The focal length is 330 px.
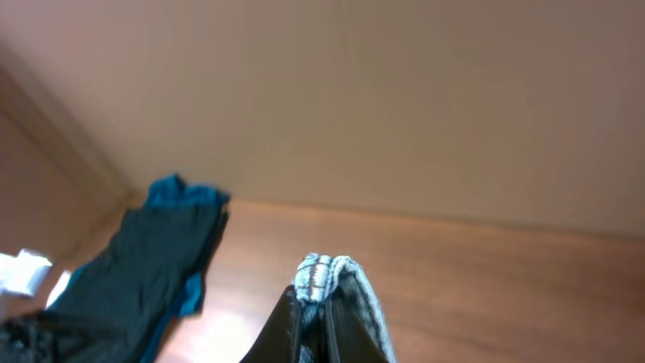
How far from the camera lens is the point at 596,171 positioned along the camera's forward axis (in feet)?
1.51

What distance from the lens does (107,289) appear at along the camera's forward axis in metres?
0.68

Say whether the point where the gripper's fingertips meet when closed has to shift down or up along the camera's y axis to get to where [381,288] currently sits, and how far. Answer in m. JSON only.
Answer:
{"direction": "down", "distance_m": 0.154}

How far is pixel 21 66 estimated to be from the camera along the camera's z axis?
30.01 inches

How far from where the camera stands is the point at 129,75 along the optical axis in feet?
2.15

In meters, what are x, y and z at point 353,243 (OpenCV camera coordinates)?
(0.068, 0.127, 0.659)

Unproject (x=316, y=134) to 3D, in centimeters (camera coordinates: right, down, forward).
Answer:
(-0.4, -8.3, 59.5)

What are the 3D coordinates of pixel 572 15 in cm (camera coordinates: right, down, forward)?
(26.4, -17.2, 33.8)

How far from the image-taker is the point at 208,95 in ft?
2.04

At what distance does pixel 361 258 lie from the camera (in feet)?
2.05

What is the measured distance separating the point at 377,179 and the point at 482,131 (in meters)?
0.21

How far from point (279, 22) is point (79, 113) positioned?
675 millimetres

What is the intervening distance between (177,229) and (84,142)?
0.41 meters

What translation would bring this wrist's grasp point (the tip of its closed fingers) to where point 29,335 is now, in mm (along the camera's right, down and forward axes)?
(-254, 101, 190)

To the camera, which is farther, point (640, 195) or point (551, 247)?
point (551, 247)

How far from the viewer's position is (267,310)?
59.3 cm

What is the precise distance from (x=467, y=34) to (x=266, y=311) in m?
0.53

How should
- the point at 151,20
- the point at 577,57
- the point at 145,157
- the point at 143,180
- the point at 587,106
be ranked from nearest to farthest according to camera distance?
the point at 577,57, the point at 587,106, the point at 151,20, the point at 145,157, the point at 143,180

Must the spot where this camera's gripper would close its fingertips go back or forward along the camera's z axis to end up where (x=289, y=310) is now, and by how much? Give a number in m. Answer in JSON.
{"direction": "back", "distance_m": 0.020}

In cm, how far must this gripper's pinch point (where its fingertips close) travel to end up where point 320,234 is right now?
60.7

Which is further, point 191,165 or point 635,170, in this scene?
point 191,165

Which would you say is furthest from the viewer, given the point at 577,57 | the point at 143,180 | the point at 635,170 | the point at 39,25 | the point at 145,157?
the point at 143,180

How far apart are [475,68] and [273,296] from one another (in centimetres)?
50.1

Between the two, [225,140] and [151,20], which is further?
[225,140]

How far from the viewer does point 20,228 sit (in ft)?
2.61

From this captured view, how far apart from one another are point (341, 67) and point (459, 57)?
0.16 meters

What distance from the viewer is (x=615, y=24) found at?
0.33m
